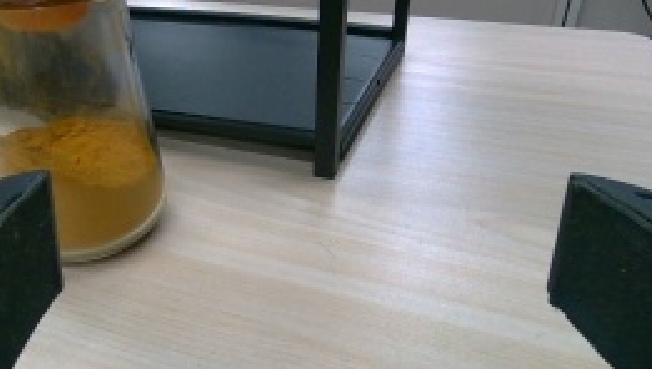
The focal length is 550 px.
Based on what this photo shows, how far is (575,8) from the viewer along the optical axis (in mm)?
1417

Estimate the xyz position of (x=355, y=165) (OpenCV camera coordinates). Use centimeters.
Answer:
(1.3, -0.9, 26.3)

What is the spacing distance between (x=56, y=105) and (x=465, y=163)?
0.19 m

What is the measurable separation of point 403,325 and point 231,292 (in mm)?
55

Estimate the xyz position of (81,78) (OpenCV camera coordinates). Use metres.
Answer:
(-0.072, -0.031, 0.151)

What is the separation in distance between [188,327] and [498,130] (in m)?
0.21

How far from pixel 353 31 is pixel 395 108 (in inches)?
5.12

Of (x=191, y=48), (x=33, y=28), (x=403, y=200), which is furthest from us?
(x=191, y=48)

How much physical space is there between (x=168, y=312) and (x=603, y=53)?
404 millimetres

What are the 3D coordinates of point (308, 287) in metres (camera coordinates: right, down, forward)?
(-0.007, 0.035, 0.186)

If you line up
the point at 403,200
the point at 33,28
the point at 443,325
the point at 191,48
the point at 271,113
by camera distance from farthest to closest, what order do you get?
1. the point at 191,48
2. the point at 271,113
3. the point at 403,200
4. the point at 443,325
5. the point at 33,28

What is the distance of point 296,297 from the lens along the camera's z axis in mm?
180

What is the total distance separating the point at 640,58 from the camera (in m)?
0.44

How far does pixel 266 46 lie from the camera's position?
1.320ft

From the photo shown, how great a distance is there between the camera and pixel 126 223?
18.0 cm

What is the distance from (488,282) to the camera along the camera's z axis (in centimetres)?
19.6

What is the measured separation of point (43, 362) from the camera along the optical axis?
149 mm

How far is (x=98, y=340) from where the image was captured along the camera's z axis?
15.8cm

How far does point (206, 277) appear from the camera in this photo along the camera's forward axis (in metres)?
0.18

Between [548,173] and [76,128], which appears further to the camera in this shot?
[548,173]

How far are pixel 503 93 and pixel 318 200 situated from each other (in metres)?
0.18

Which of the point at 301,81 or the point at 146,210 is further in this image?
the point at 301,81
